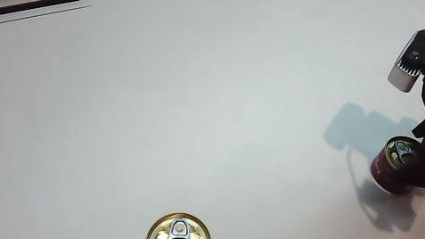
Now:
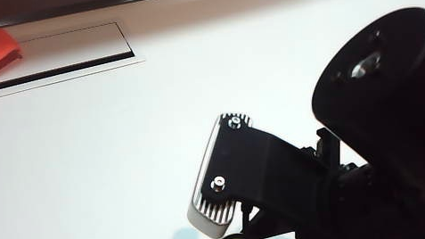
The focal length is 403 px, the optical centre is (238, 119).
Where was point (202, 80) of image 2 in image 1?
[154, 32]
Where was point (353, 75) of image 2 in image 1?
moved
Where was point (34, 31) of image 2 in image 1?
out of view
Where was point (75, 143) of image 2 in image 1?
[8, 93]
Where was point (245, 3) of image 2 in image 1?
out of view
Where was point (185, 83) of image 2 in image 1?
[135, 34]
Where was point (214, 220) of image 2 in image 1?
moved
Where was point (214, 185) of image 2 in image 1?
moved
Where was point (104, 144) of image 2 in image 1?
[42, 95]
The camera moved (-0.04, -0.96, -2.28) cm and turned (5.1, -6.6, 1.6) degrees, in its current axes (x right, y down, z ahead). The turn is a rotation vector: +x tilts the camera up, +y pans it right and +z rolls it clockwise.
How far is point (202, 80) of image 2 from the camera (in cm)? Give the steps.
In image 1: (154, 32)
Lens distortion: small
Corrected for the turn = (154, 32) rotated by (-5.1, 6.6, -1.6) degrees = (201, 72)
Parallax in y = 72 - 80 = -8 px, too small to triangulate
Estimated depth ≈ 57.3 cm
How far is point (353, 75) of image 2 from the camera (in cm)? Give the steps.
In image 1: it moved, so can't triangulate
Estimated depth ≈ 17.1 cm
